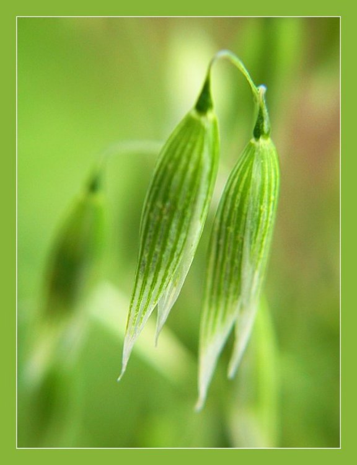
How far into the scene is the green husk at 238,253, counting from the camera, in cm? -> About 9 cm
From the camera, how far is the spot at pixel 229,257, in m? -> About 0.09 m
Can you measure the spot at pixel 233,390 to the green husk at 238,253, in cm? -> About 4 cm
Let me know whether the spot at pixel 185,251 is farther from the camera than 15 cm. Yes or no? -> No
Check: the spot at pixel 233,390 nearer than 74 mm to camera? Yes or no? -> No
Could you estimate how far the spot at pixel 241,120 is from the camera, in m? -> About 0.13 m
